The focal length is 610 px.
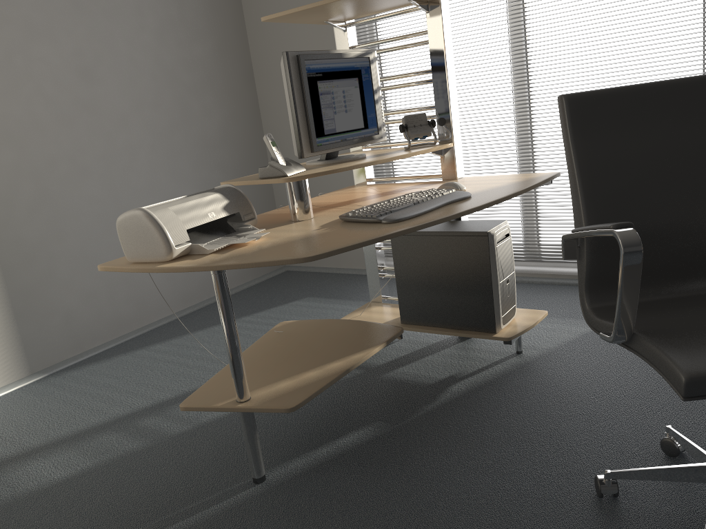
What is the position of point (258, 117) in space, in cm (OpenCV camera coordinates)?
(-66, -103, 426)

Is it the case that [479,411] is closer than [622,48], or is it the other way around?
[479,411]

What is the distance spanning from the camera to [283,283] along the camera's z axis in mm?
4178

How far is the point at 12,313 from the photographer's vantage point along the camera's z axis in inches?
116

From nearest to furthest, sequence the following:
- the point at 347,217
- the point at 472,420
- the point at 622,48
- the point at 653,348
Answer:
the point at 653,348
the point at 347,217
the point at 472,420
the point at 622,48

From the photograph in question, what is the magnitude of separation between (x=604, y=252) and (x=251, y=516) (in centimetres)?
121

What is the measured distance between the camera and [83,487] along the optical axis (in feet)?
6.64

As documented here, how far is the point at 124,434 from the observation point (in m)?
2.35

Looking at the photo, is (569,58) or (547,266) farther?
(547,266)

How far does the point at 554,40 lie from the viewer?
322cm

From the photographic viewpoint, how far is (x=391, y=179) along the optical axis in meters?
2.84

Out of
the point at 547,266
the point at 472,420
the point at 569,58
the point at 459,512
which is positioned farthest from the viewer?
the point at 547,266

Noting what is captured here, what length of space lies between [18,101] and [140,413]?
1.64m

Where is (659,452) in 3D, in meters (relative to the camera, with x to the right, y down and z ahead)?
(0.89, 0.55, 1.78)

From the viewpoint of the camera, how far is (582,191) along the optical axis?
5.07 ft

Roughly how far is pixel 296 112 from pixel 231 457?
1226mm

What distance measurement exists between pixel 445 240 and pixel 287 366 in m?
0.85

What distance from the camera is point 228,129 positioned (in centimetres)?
404

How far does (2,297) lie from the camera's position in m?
2.91

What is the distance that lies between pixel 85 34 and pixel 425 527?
295 centimetres

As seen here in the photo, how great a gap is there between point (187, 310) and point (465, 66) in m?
2.19

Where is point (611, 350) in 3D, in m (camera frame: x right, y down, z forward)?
(1.05, 0.35, 2.47)
